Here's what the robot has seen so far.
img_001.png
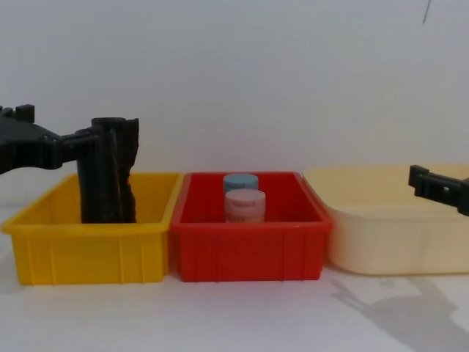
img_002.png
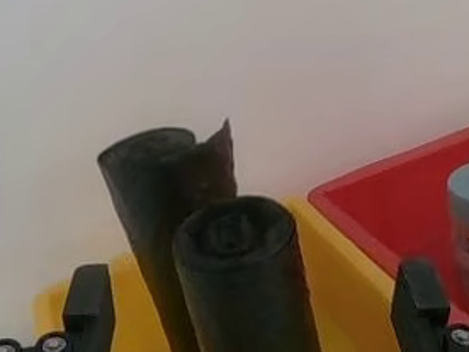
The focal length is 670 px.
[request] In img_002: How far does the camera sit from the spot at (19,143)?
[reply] 436 mm
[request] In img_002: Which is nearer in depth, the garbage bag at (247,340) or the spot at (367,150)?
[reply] the garbage bag at (247,340)
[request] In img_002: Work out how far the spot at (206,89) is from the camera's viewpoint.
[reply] 465 mm
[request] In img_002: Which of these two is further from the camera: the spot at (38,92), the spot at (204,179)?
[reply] the spot at (38,92)
